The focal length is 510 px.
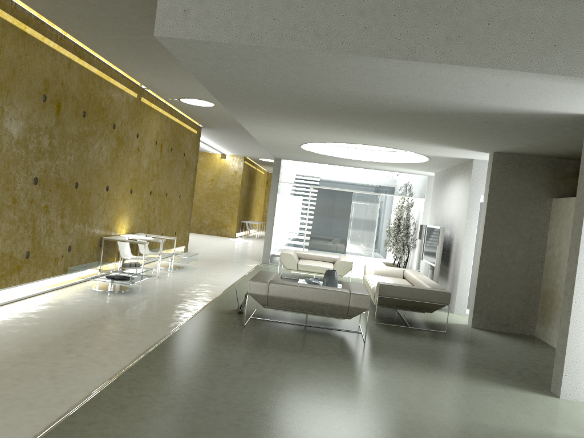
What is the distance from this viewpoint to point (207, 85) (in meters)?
5.48

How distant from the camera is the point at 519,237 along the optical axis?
767 cm

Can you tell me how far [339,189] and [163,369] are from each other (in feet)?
29.5

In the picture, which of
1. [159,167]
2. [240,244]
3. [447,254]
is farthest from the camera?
[240,244]

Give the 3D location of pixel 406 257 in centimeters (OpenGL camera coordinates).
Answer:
(325, -109, -1431)

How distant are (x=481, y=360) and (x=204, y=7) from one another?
4778mm

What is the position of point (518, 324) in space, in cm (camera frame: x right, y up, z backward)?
(344, -161, -768)

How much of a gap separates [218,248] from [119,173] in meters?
6.98

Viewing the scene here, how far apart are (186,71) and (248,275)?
15.0 ft

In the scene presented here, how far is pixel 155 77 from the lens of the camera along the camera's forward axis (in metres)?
8.05

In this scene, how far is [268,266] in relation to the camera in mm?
12330

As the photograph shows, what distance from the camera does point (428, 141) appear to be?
24.3ft

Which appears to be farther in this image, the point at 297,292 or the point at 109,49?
the point at 109,49

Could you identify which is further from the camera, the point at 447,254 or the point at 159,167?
the point at 159,167

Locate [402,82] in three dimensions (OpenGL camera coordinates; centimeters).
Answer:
(97, 120, -443)

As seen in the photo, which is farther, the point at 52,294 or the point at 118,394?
the point at 52,294

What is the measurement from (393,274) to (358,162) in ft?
10.2

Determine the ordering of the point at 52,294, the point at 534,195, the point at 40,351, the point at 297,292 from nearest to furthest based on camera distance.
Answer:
the point at 40,351, the point at 297,292, the point at 52,294, the point at 534,195

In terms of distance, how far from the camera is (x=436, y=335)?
271 inches

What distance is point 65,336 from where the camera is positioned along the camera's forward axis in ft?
16.0

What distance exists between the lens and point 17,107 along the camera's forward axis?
18.3 feet

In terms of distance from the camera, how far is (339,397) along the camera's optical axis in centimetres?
413

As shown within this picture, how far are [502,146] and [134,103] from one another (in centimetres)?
600
